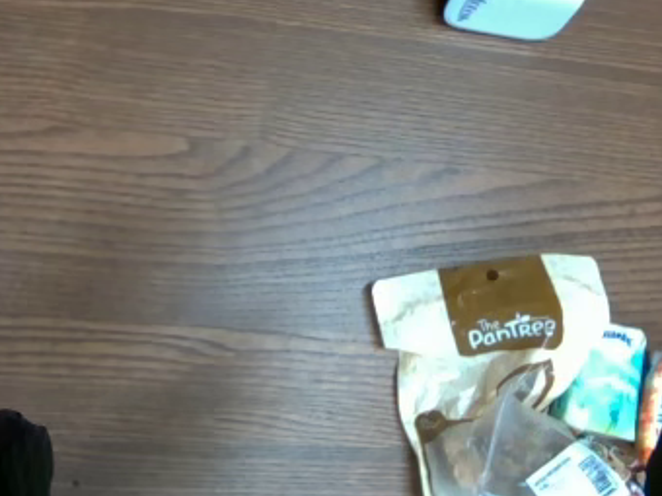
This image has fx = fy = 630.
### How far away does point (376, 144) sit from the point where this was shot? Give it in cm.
Around 44.1 centimetres.

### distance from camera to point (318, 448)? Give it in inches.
Around 16.1 inches.

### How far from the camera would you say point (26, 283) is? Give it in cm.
Around 39.3 centimetres.

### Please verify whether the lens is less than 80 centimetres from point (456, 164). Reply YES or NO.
YES.

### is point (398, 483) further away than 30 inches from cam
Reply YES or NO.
NO.

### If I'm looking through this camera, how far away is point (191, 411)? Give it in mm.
Around 400 millimetres.

